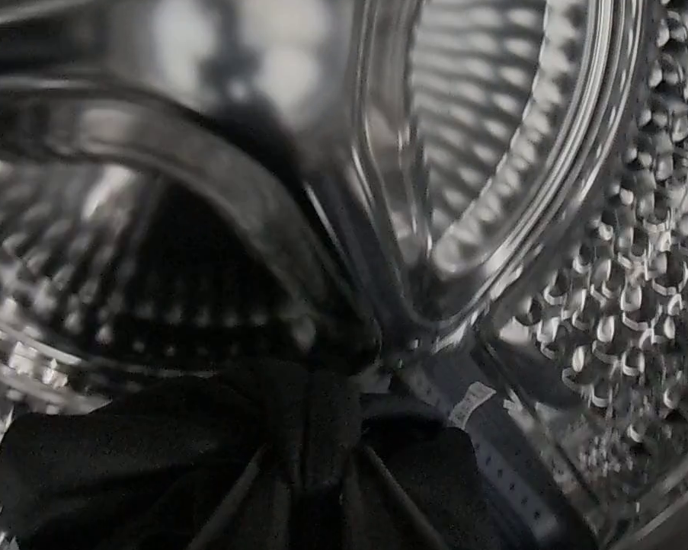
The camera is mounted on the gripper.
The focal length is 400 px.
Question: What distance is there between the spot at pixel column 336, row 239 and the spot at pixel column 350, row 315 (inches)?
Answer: 2.9 in

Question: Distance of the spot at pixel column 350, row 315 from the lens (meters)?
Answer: 0.271 m

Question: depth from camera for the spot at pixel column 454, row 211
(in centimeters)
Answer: 26.8 cm

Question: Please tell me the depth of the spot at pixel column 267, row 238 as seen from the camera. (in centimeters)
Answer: 20.3 cm

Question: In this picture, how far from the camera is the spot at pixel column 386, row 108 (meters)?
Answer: 0.177 m

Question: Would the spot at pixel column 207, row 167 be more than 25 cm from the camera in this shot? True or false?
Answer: False

